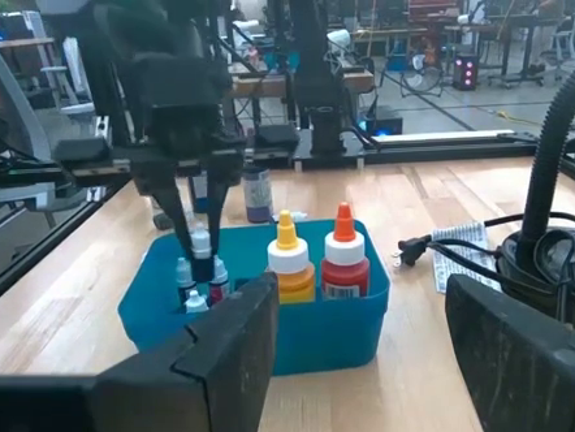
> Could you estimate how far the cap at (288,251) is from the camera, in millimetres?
Around 271 mm.
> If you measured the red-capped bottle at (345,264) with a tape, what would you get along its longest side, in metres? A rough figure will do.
It comes to about 0.06 m.
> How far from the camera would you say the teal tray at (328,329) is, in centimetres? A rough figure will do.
Depth: 28 cm.
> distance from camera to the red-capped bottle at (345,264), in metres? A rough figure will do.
0.28 m or so.
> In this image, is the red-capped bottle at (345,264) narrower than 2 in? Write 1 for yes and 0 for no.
1
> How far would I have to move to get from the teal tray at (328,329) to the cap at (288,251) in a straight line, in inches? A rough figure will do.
Somewhere around 2 in.
